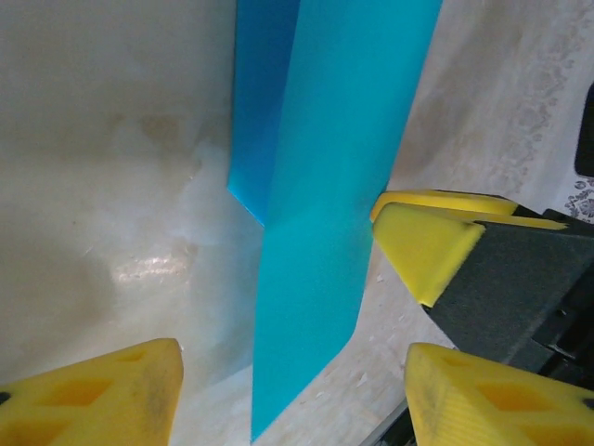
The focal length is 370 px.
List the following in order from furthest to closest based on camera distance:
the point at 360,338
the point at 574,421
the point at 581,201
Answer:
the point at 581,201
the point at 360,338
the point at 574,421

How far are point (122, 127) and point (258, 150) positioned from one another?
0.037m

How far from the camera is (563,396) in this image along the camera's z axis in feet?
0.211

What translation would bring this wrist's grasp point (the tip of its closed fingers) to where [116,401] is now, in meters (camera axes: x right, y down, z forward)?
(-0.031, -0.004, -0.031)

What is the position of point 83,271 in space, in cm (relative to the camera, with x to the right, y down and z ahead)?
(-5.1, 1.1, 8.9)

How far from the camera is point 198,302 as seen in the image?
0.121m

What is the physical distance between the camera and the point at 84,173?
0.081 metres

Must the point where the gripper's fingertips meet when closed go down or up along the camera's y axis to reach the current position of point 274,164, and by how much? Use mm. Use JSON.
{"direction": "up", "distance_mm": 52}

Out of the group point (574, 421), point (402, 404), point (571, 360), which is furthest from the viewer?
point (402, 404)

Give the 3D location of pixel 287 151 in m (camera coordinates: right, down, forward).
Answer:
(-0.001, -0.023, 0.114)

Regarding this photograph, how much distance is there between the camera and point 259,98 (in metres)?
0.102

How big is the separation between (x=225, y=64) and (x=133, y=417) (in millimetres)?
84

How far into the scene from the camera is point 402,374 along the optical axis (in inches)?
14.09

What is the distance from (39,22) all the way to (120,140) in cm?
2.6

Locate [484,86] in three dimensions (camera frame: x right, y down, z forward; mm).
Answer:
(127, -91, 237)

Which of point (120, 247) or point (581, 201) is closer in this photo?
point (120, 247)

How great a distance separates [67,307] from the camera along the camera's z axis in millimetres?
89

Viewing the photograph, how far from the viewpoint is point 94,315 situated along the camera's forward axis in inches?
3.75

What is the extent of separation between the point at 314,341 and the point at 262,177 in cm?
10.5

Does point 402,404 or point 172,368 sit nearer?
point 172,368

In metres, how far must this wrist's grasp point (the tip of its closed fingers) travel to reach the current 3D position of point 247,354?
0.065

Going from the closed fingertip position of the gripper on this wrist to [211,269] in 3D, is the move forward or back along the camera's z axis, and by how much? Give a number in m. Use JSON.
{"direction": "forward", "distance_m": 0.026}

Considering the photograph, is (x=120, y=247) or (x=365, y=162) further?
(x=365, y=162)

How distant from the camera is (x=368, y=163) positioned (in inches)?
6.10

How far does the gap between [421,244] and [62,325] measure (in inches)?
4.38

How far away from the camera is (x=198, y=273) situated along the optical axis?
0.117m

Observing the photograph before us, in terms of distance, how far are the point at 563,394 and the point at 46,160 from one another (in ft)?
0.358
